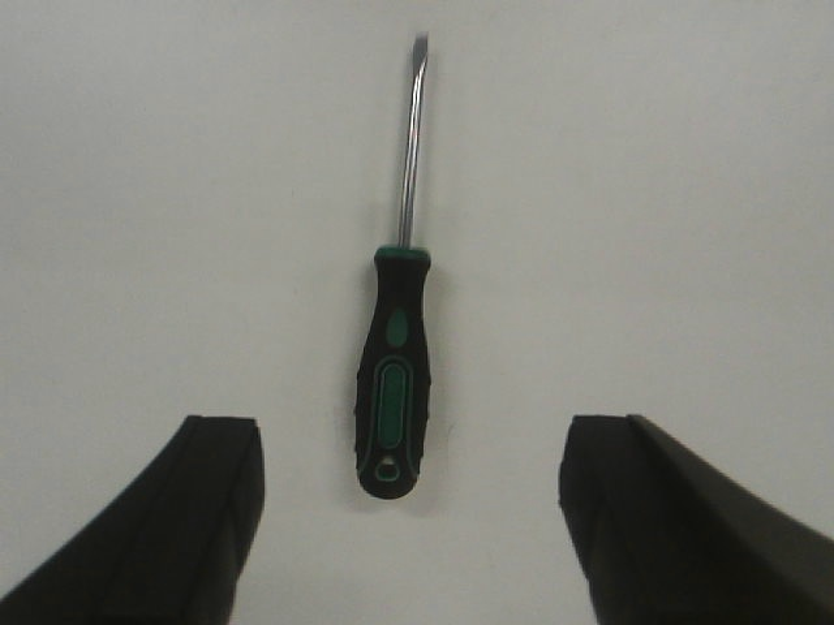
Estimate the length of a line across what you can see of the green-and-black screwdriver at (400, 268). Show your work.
Physical span ~ 20.5 cm
Endpoints: (384, 498), (418, 37)
Apparent span = sqrt((418 - 384)**2 + (498 - 37)**2) = 462 px
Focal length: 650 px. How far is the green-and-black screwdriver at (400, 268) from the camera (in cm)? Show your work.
Distance = focal length * physical span / apparent span = 650 * 20.5 / 462 = 28.8 cm
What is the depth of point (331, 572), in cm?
29.4
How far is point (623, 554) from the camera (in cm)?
10.9
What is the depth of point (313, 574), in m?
0.295
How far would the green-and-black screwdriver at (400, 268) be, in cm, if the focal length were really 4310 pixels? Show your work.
Distance = focal length * physical span / apparent span = 4310 * 20.5 / 462 = 191.2 cm
